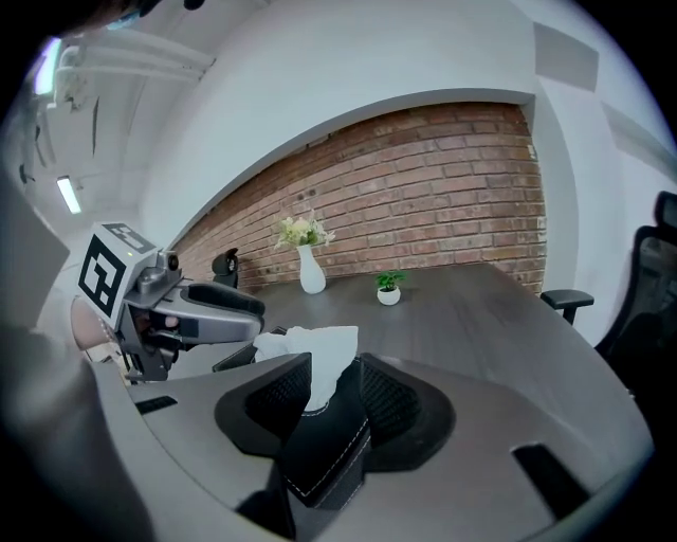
what depth is the surface at (317, 158) at
[a] 112.0 cm
[b] 189.5 cm
[c] 66.2 cm
[d] 320.5 cm
=> [c] 66.2 cm
Could you estimate how much farther the surface at (315, 149) is from the camera than the surface at (449, 170)?
[a] 7.9 cm
[b] 16.2 cm
=> [b] 16.2 cm
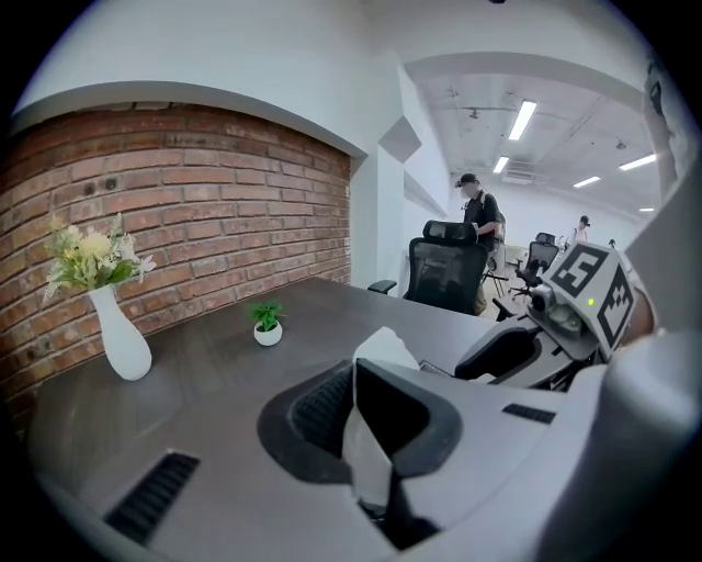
what depth is the surface at (463, 161) at
[a] 189.6 cm
[b] 374.2 cm
=> [b] 374.2 cm
Could you estimate how much farther the surface at (336, 253) is from the camera than the surface at (310, 283)?
[a] 204.8 cm
[b] 48.6 cm
[c] 99.8 cm
[d] 23.7 cm
=> [d] 23.7 cm
